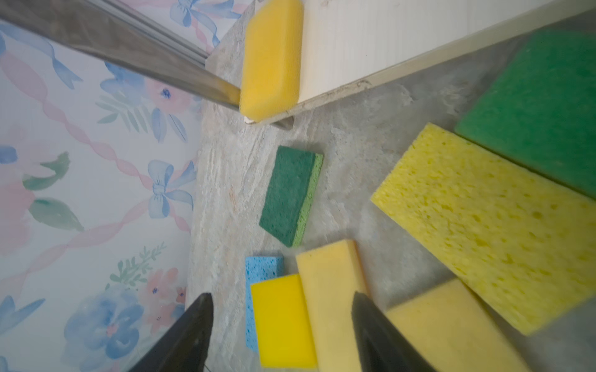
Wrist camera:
Depth estimate for pixel (x=33, y=64), please.
(A) 24.4 inches (B) 11.0 inches (C) 16.4 inches
(C) 16.4 inches
What distance separates pixel (x=209, y=86) from the camera?
(A) 9.0 inches (B) 6.2 inches
(A) 9.0 inches
What depth would a depth sensor at the camera report for pixel (x=155, y=227)?
(A) 11.2 inches (B) 74.6 inches (C) 39.7 inches (D) 21.1 inches
(D) 21.1 inches
closest to cam between pixel (x=227, y=44) and pixel (x=329, y=174)?
(A) pixel (x=227, y=44) (B) pixel (x=329, y=174)
(B) pixel (x=329, y=174)
How far away does pixel (x=165, y=215) sit from the point where this was shot?
(A) 21.8 inches (B) 11.3 inches (C) 5.9 inches
(A) 21.8 inches
Tell me the distance between pixel (x=155, y=227) and pixel (x=329, y=174).
(A) 8.8 inches (B) 41.7 inches (C) 19.2 inches (D) 90.7 inches
(C) 19.2 inches
